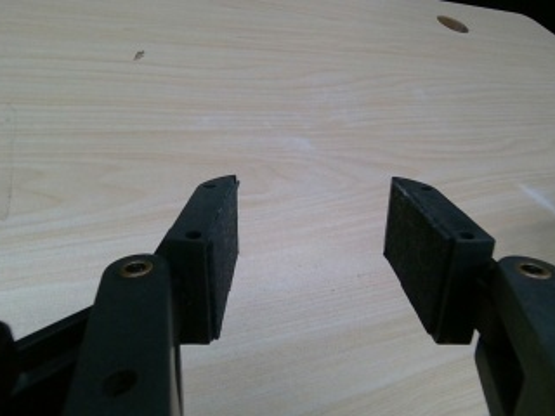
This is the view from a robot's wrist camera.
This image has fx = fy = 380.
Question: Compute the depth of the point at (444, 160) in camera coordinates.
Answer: 12 inches

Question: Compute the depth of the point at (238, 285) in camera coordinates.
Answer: 7 inches

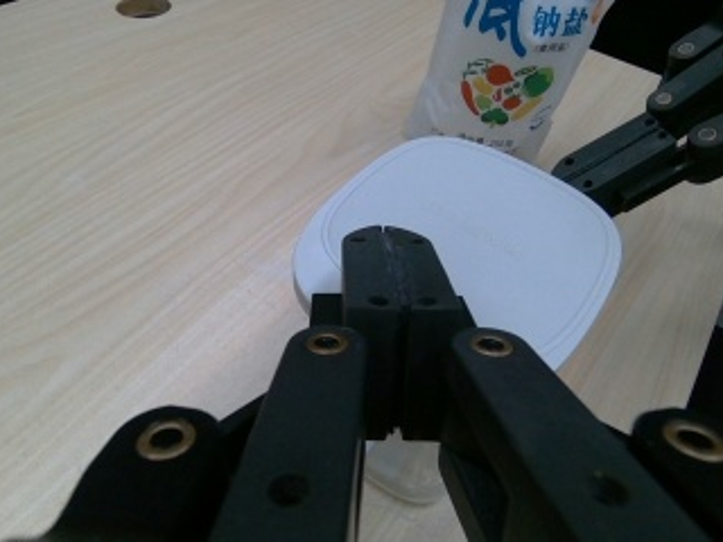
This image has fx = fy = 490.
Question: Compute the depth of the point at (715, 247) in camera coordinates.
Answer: 12 inches

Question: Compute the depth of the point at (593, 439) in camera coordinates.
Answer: 2 inches

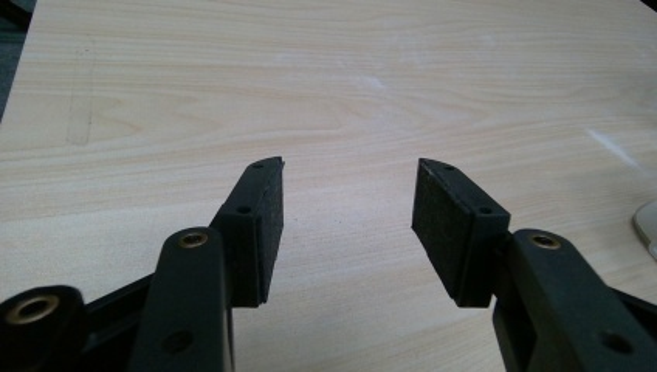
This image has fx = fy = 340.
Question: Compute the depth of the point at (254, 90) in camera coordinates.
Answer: 8 inches

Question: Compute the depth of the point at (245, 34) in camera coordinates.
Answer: 10 inches

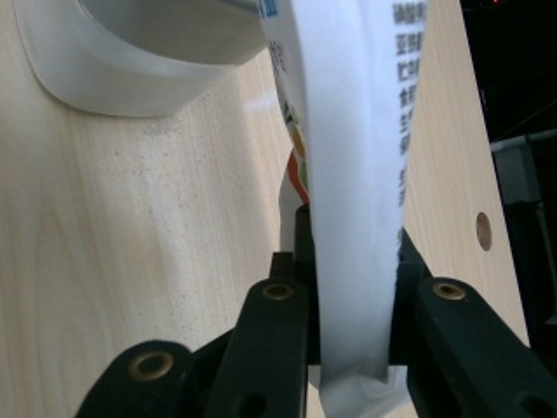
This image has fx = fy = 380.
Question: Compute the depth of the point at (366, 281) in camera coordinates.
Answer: 3 inches

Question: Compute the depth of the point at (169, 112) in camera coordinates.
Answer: 8 inches

